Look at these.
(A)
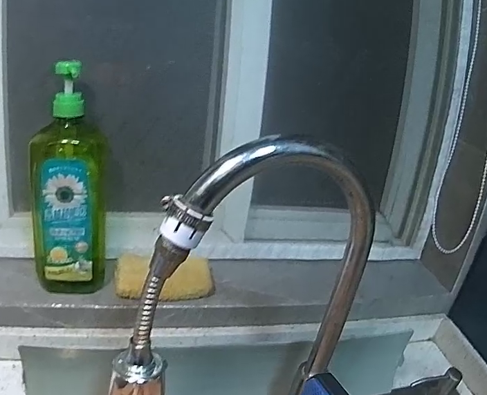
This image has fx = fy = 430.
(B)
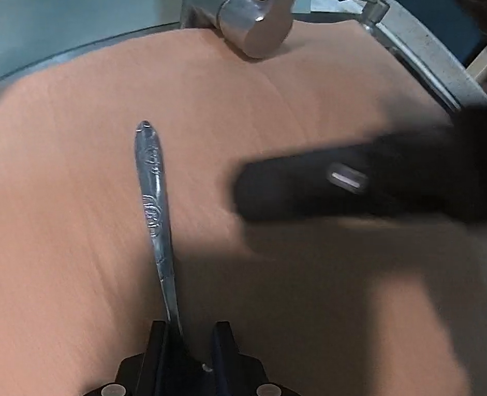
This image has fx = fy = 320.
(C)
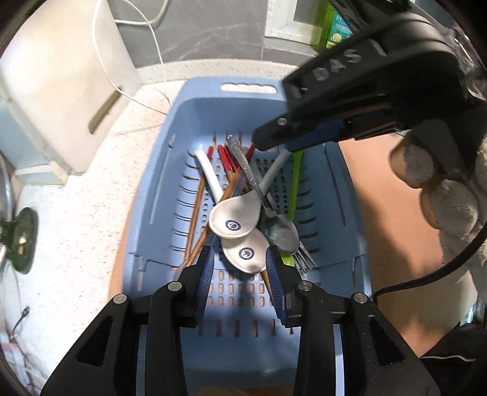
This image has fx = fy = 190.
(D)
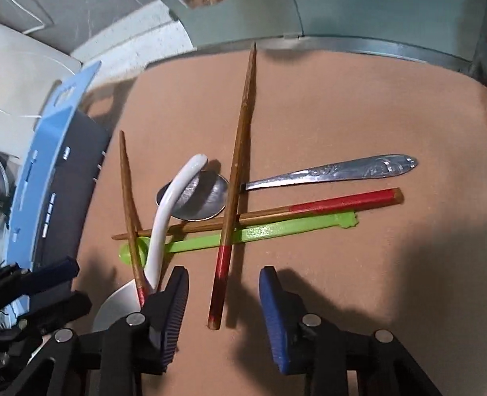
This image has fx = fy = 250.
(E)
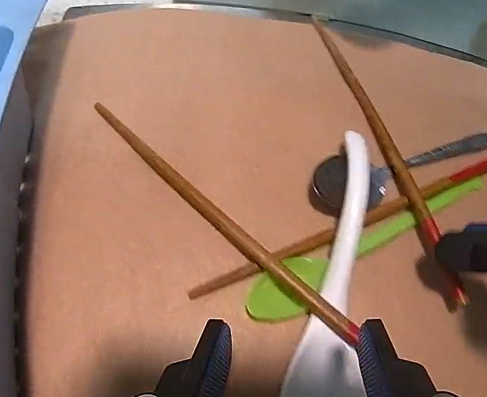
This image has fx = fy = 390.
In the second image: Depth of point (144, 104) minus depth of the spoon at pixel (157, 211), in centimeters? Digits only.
3.1
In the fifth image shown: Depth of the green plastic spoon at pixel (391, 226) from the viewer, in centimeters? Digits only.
19.3
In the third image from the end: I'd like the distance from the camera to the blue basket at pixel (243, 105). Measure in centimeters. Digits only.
20.8
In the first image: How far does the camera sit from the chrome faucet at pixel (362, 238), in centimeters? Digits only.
35.7
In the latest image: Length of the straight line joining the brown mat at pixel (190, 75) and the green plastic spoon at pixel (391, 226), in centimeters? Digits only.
14.3
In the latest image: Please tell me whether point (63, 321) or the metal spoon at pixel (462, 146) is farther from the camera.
metal spoon at pixel (462, 146)
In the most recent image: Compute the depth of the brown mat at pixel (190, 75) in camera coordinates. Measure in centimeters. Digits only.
22.4
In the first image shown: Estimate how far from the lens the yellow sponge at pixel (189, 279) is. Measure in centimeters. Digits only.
54.9
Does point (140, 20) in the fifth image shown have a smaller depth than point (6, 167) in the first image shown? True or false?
True.
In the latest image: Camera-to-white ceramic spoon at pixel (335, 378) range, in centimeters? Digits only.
15.0
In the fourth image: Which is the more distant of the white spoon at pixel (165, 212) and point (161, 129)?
point (161, 129)
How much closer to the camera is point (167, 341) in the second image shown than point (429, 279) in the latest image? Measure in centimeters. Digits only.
8.6
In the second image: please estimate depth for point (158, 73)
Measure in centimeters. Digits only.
17.9
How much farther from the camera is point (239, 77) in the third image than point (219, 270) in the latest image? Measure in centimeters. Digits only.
5.2
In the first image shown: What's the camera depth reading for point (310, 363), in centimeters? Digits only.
41.7
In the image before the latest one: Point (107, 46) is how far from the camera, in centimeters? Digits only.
39.2
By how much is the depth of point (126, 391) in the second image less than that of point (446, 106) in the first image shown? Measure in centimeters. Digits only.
61.5
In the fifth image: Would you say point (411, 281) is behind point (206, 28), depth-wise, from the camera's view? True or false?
False.
